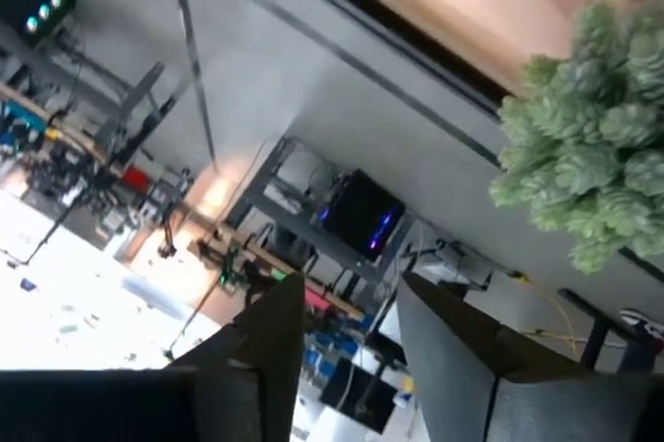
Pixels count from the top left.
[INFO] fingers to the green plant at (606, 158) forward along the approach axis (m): 0.083
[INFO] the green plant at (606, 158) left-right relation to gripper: right
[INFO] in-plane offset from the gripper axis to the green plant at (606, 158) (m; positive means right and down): 0.119, -0.022
